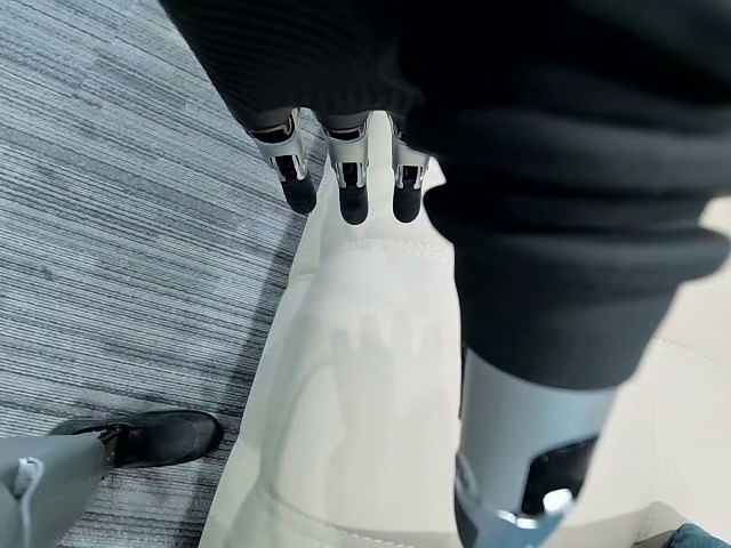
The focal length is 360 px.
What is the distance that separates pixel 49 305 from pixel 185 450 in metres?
0.28

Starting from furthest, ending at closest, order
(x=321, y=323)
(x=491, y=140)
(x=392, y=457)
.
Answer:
(x=321, y=323)
(x=392, y=457)
(x=491, y=140)

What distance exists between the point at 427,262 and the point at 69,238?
0.55 m

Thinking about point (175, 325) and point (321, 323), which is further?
point (175, 325)

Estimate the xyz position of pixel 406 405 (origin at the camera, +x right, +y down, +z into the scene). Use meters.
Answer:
(0.023, 0.078, 0.249)

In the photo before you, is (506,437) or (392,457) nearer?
(506,437)

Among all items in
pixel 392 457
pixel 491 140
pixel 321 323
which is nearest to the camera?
pixel 491 140

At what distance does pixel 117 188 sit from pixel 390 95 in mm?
656

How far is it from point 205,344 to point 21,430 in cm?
24.4

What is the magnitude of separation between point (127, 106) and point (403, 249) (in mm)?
586

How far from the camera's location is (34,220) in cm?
52.2

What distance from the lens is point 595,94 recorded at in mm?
43

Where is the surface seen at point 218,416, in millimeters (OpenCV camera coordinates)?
(-244, 192, 565)

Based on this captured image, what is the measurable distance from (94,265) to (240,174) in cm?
27.2

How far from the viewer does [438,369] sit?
0.871ft

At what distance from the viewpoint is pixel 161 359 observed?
0.55 meters

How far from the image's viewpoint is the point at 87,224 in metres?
0.55

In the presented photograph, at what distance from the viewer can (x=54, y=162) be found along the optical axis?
543 mm

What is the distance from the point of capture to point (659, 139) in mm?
44

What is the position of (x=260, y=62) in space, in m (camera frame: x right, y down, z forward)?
(-0.021, -0.043, 0.067)

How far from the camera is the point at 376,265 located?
12.06 inches

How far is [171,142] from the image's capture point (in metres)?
0.61

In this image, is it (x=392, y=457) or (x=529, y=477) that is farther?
(x=392, y=457)
